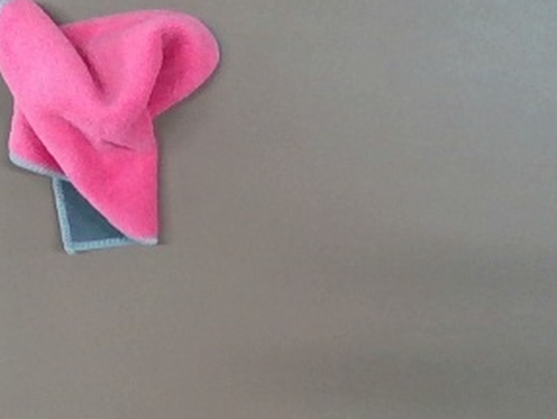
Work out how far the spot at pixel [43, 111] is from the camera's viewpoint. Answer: 48.6 centimeters
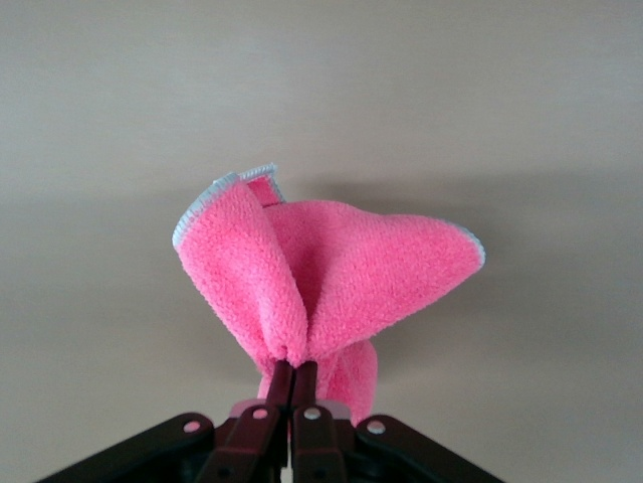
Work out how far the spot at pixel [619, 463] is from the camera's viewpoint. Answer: 35.6 centimeters
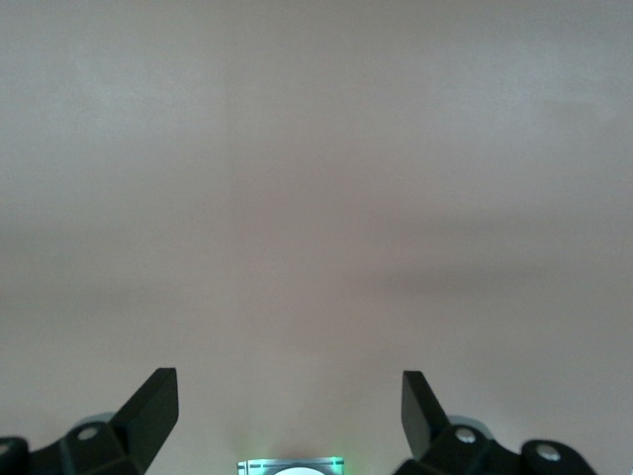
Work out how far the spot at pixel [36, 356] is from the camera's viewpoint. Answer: 62.3 centimeters
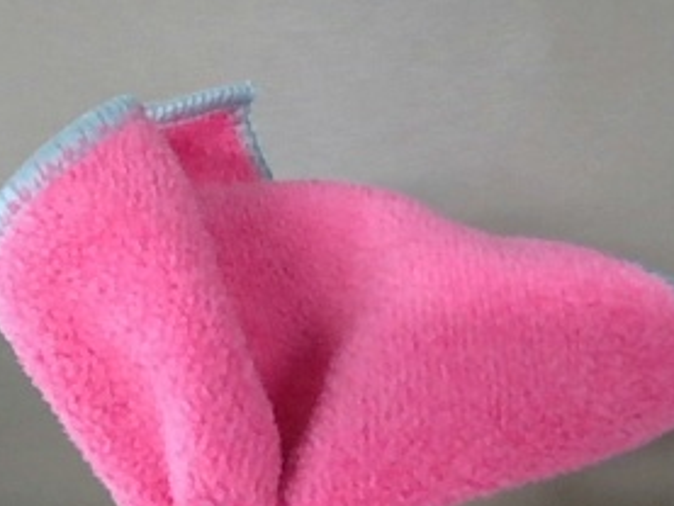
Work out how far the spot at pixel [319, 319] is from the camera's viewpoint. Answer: 16.8 centimeters
